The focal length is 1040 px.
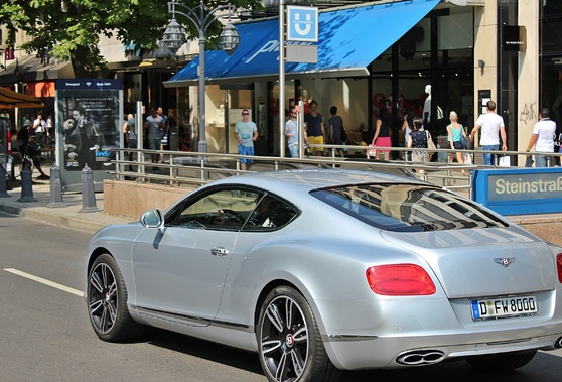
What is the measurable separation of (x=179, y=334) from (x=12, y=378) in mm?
2051

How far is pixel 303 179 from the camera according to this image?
7569 millimetres

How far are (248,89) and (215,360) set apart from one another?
2922cm

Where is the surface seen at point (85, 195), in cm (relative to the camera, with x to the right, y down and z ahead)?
(-383, 8, 2034)

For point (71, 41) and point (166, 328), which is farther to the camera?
point (71, 41)

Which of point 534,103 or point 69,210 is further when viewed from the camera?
point 534,103

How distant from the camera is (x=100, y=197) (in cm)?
2394

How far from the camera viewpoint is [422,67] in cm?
2885

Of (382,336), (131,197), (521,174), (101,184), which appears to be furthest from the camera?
(101,184)

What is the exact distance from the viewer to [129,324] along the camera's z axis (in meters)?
8.38

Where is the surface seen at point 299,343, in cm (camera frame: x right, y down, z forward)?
(12, 97, 663)

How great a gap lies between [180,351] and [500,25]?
65.2 ft

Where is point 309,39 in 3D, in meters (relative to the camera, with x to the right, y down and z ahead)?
(0.56, -2.94, 20.15)

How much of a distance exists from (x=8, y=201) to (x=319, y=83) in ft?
40.5

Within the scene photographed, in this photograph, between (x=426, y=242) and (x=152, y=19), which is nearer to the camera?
(x=426, y=242)

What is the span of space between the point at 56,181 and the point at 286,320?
51.7ft

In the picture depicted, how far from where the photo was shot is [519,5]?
26142 millimetres

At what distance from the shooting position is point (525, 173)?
12.8m

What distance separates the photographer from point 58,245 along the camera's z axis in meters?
16.0

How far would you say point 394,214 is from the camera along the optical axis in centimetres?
694

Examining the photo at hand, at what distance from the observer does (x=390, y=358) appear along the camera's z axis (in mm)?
6186

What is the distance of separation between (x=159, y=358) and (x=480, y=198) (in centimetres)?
573

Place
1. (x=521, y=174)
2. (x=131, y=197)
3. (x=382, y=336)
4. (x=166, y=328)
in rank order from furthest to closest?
(x=131, y=197)
(x=521, y=174)
(x=166, y=328)
(x=382, y=336)
